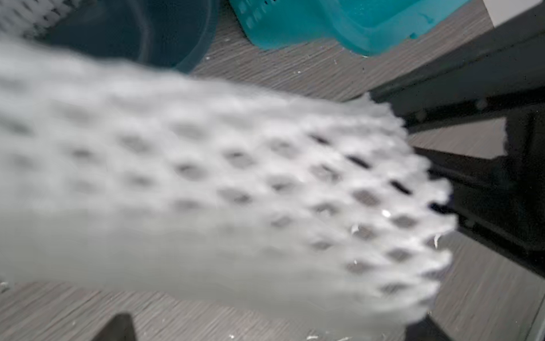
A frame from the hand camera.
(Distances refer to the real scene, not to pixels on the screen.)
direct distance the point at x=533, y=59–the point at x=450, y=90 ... 0.7 inches
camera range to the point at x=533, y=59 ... 3.3 inches
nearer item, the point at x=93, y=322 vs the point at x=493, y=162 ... The point at x=493, y=162
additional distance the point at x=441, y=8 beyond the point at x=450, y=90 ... 5.5 inches
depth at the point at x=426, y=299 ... 3.4 inches
